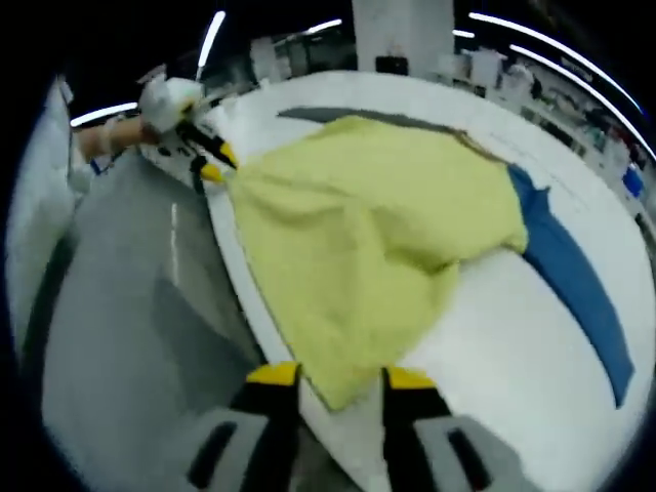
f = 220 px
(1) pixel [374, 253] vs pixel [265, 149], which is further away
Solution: Pixel [265, 149].
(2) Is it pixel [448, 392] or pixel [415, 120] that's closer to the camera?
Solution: Pixel [448, 392].
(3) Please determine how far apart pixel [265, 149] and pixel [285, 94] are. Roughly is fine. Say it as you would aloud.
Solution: Sixty-six centimetres.
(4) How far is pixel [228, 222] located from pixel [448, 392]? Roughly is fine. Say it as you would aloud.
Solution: Twenty-eight centimetres.
